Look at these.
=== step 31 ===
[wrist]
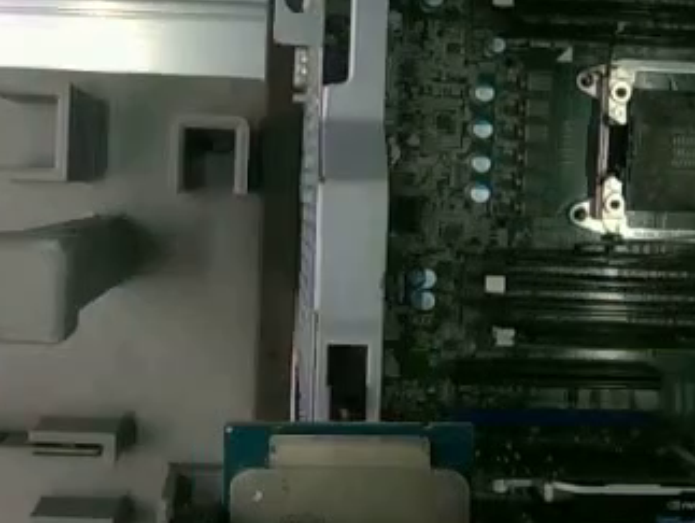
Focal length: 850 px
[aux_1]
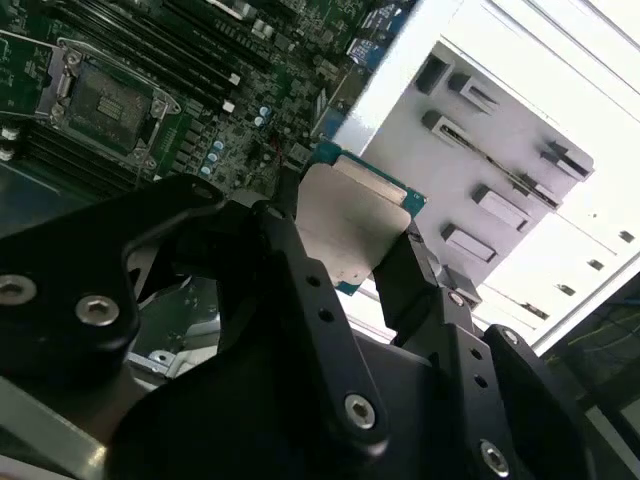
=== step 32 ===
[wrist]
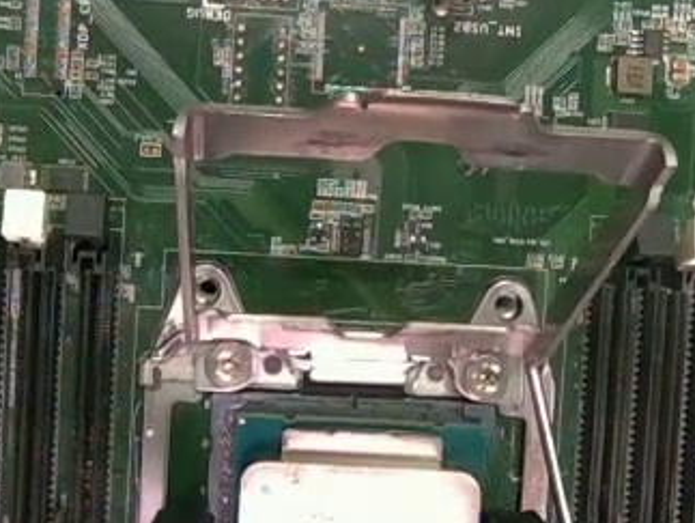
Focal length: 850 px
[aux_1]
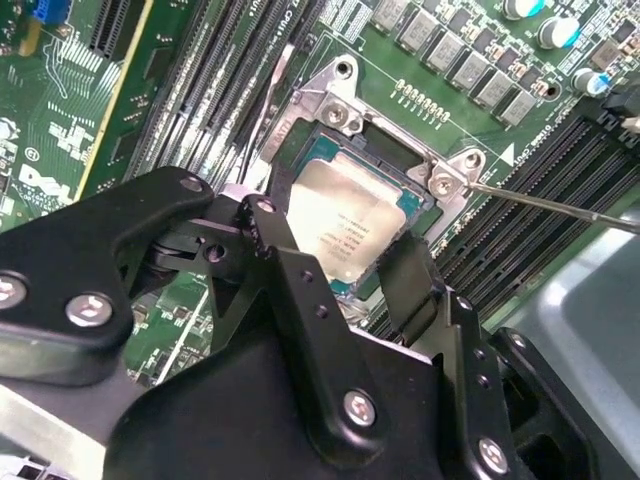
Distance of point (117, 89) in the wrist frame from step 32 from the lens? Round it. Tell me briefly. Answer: Looks like 15 centimetres.
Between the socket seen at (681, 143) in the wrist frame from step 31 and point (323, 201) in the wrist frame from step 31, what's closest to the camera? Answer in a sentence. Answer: That's point (323, 201) in the wrist frame from step 31.
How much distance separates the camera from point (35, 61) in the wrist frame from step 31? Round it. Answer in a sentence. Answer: It's about 36 centimetres away.
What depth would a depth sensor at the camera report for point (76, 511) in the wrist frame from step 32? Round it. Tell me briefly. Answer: Looks like 16 centimetres.
